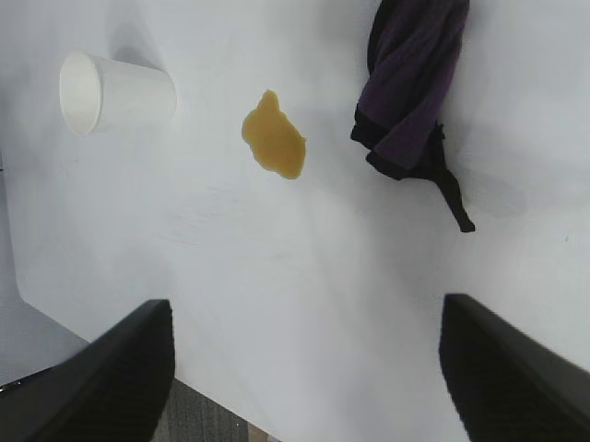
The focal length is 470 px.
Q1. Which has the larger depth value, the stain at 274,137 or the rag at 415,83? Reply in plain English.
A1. The stain is the more distant one.

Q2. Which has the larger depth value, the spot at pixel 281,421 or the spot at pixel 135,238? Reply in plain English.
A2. The spot at pixel 135,238 is the more distant one.

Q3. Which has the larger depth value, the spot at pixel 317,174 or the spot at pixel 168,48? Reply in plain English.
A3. The spot at pixel 168,48 is the more distant one.

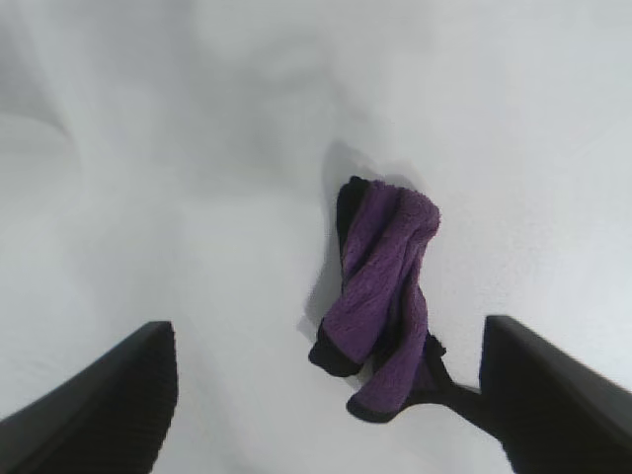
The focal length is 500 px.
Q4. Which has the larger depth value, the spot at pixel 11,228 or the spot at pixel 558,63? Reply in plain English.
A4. The spot at pixel 11,228 is the more distant one.

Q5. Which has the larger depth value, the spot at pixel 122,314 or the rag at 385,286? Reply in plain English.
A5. The spot at pixel 122,314 is the more distant one.

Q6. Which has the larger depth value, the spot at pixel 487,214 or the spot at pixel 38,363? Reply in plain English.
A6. The spot at pixel 38,363 is the more distant one.

